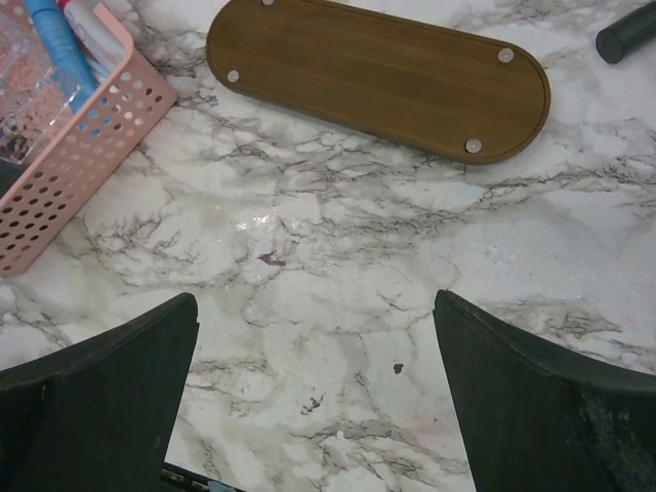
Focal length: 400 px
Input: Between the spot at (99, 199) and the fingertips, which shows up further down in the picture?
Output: the fingertips
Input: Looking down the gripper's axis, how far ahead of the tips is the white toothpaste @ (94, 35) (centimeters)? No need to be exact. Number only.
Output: 33
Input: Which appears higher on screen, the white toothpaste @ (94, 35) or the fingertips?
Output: the white toothpaste @ (94, 35)
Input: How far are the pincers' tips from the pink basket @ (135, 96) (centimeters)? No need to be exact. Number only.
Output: 32
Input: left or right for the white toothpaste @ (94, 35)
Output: left
